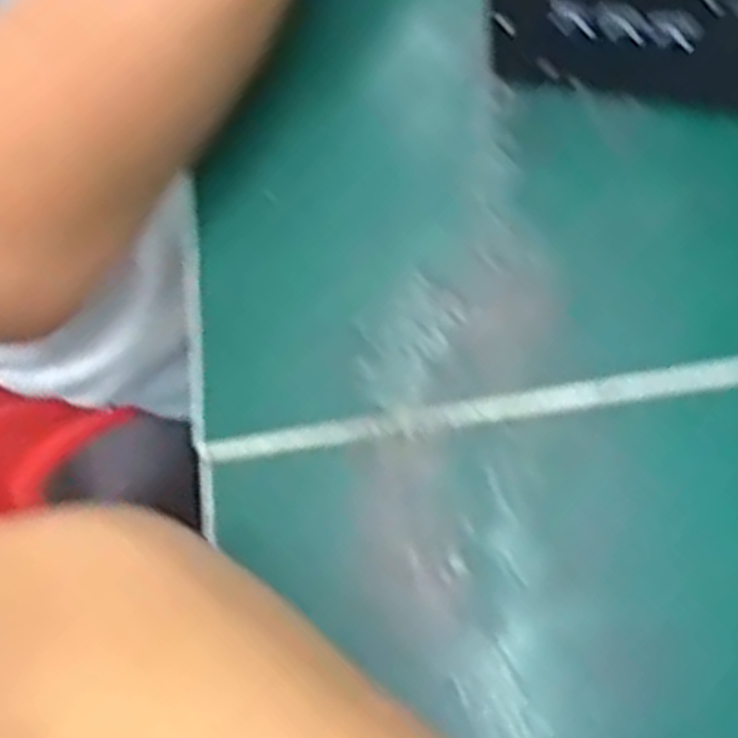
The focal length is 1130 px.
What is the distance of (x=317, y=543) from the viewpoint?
1.149 feet

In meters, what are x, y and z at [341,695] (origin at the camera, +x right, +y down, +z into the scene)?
(-0.005, 0.075, 0.276)

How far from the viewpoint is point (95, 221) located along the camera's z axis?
1.176 ft

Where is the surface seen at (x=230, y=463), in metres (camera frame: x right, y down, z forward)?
(-0.040, 0.027, 0.355)

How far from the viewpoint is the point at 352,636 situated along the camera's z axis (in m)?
0.34

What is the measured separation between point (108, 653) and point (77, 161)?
0.485ft

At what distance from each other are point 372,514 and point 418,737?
0.09m

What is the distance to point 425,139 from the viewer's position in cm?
40.2

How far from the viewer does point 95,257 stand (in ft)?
1.20

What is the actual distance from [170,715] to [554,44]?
23.8 cm

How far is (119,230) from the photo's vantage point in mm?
367

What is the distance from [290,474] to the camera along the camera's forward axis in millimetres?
355

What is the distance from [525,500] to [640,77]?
5.84 inches

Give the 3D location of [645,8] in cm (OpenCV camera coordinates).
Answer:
(8.7, -11.4, 33.7)

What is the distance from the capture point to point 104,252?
36.8 centimetres

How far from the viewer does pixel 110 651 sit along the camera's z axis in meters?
0.27
